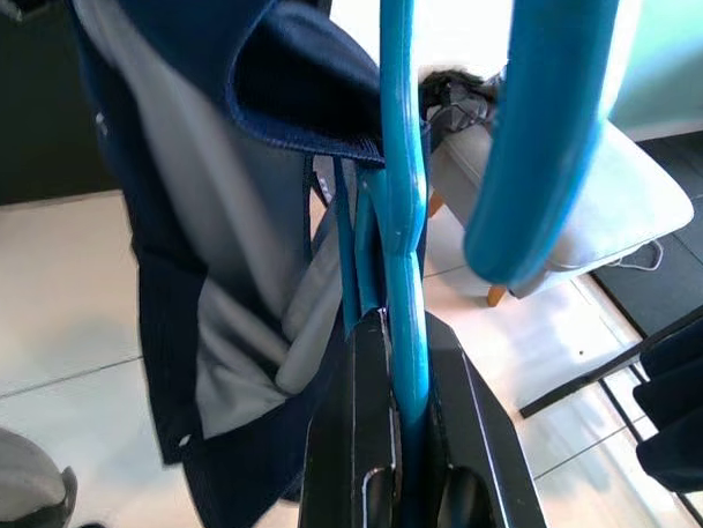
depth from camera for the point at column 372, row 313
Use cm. 9.4 centimetres
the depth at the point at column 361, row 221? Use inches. 4.3 inches
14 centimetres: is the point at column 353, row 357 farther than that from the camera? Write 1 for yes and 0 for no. 0
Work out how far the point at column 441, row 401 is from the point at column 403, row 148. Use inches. 1.6 inches
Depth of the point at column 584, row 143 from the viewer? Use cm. 6.5 centimetres
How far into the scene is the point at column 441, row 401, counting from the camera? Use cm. 7.1 centimetres
